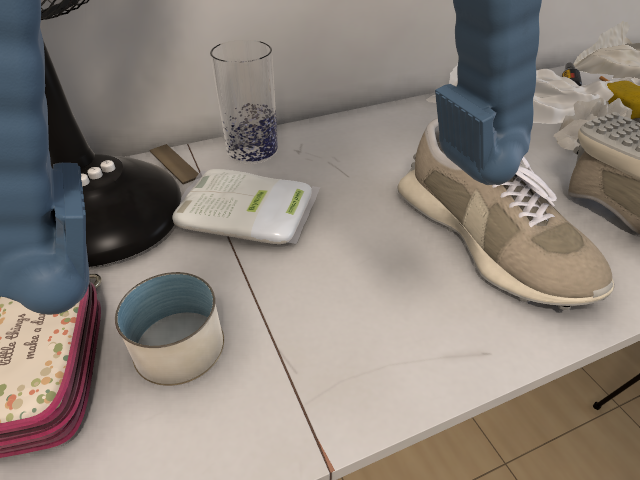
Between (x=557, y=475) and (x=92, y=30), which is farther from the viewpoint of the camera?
(x=557, y=475)

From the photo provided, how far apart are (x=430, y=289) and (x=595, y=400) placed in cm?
103.7

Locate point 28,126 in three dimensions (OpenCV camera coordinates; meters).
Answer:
(-0.086, -0.033, 0.140)

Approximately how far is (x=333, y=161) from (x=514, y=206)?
0.930 feet

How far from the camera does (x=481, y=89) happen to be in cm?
21.8

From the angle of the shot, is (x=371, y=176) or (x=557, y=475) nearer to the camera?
(x=371, y=176)

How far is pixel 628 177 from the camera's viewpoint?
0.533 metres

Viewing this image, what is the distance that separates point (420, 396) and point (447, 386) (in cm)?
2.7

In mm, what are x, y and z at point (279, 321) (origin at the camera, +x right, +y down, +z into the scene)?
(-40, 81, 472)

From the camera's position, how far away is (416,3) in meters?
0.750

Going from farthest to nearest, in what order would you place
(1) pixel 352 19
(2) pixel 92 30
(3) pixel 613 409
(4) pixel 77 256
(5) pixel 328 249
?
(3) pixel 613 409, (1) pixel 352 19, (2) pixel 92 30, (5) pixel 328 249, (4) pixel 77 256

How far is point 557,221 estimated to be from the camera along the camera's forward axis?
1.609 ft

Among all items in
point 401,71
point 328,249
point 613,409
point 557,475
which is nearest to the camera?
point 328,249

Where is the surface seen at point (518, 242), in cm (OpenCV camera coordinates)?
(20.1, 0.3, 47.8)

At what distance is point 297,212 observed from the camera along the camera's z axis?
570mm

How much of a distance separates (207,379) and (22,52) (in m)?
0.344

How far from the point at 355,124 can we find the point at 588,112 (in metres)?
0.369

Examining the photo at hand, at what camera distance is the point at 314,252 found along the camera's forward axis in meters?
0.547

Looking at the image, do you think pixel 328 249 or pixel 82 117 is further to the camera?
pixel 82 117

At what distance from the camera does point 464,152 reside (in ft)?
0.789

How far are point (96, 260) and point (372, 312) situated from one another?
0.305m

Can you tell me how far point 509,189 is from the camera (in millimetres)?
498

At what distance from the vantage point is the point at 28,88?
0.438 feet
